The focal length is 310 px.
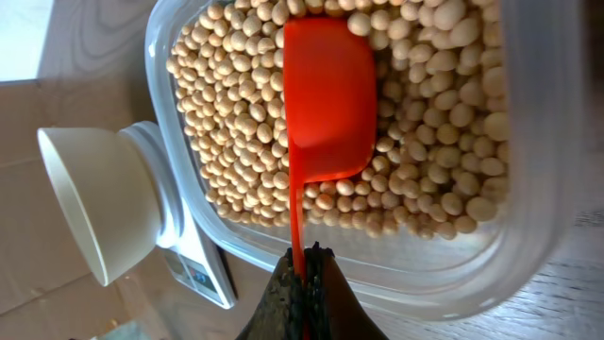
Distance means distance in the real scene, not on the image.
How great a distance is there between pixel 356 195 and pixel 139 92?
1.107 feet

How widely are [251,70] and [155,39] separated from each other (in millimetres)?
48

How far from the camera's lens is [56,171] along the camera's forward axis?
34.3 cm

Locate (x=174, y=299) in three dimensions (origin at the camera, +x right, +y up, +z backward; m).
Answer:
(-0.221, -0.233, -0.539)

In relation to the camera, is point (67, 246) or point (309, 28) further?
point (67, 246)

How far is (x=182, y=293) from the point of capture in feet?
1.602

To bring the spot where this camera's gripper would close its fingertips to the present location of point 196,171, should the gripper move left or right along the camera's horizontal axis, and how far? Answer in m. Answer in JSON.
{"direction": "left", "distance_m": 0.054}

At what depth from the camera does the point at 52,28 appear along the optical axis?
0.562 meters

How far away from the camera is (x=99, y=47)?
1.345ft

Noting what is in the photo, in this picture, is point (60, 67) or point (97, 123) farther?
point (60, 67)

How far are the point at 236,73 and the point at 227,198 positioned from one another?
62mm

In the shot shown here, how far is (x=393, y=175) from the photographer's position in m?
0.103

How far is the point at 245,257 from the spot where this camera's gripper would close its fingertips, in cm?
5.4

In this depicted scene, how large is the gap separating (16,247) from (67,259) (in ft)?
0.416

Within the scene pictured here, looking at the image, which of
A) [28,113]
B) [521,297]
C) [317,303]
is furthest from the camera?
[28,113]

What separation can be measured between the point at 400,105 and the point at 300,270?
0.061m

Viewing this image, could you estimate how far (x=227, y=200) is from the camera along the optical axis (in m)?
0.156

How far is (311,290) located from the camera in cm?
7.3

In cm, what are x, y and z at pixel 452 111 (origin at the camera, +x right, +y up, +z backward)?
(4.4, 1.6, -8.6)

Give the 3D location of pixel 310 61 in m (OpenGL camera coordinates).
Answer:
(0.004, 0.034, -0.097)

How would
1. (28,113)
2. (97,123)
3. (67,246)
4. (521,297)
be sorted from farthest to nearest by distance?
1. (67,246)
2. (28,113)
3. (97,123)
4. (521,297)

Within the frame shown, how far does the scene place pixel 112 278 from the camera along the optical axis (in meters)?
0.285

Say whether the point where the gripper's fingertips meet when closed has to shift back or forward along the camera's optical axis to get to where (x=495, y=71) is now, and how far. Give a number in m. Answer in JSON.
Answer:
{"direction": "back", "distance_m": 0.019}

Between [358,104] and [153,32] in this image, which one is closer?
[358,104]

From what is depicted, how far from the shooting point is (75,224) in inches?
14.32

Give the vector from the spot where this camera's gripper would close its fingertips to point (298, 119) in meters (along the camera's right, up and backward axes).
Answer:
(0.000, 0.050, -0.002)

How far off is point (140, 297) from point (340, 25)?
0.879 metres
